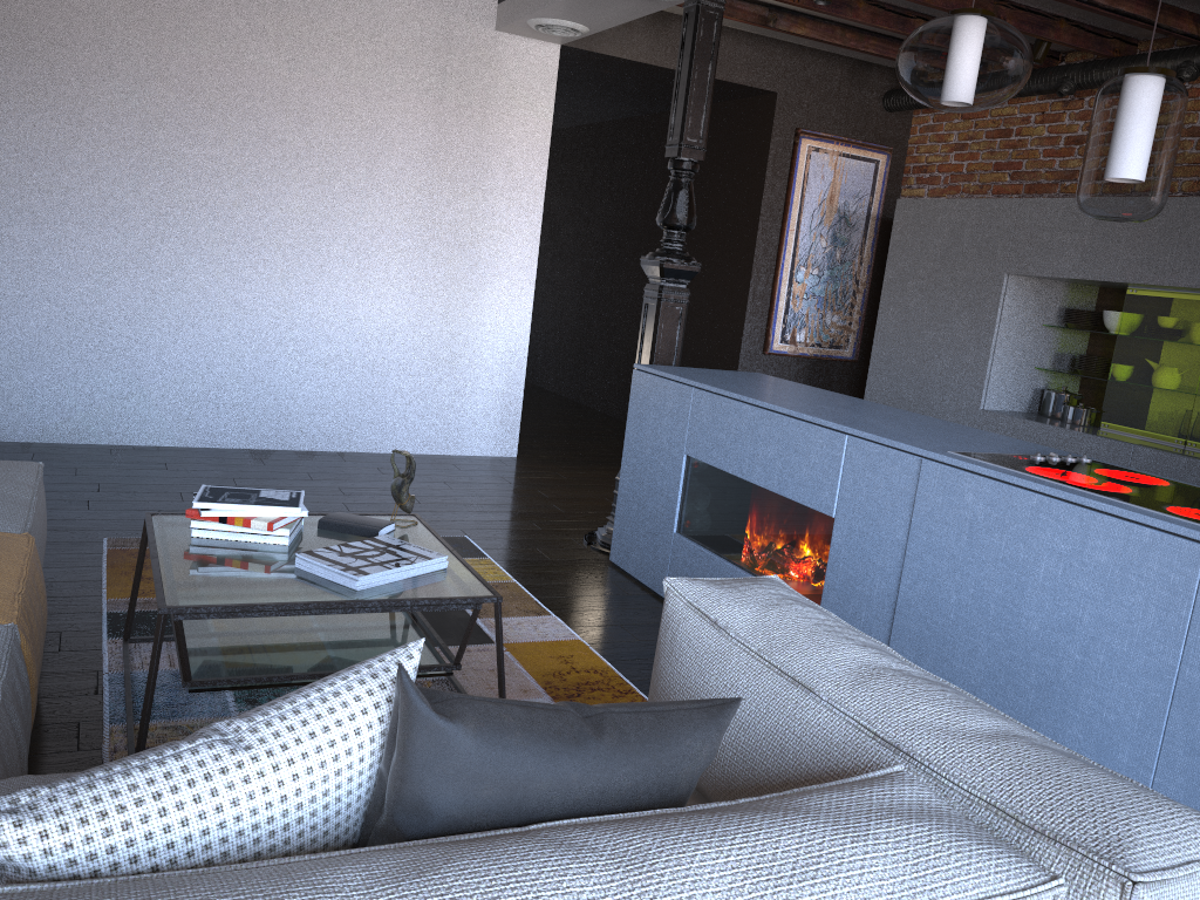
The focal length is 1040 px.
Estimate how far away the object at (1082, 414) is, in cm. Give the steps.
Endpoints: (1061, 413), (1096, 417)
Real span ≈ 18.3 cm
Span in the image = √((1096 − 1061)² + (417 − 413)²) = 35 px
Distance = focal length × real span / span in the image = 1040 × 18.3 / 35 = 543.8 cm
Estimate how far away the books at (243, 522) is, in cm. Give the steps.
Endpoints: (185, 513), (302, 521)
Real span ≈ 30.9 cm
Span in the image = √((302 − 185)² + (521 − 513)²) = 117 px
Distance = focal length × real span / span in the image = 1040 × 30.9 / 117 = 274.7 cm
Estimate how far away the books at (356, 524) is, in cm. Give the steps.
Endpoints: (317, 524), (395, 527)
Real span ≈ 21.7 cm
Span in the image = √((395 − 317)² + (527 − 524)²) = 78 px
Distance = focal length × real span / span in the image = 1040 × 21.7 / 78 = 289.3 cm
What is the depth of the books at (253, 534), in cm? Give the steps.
Endpoints: (191, 534), (301, 532)
Real span ≈ 29.5 cm
Span in the image = √((301 − 191)² + (534 − 532)²) = 110 px
Distance = focal length × real span / span in the image = 1040 × 29.5 / 110 = 278.9 cm
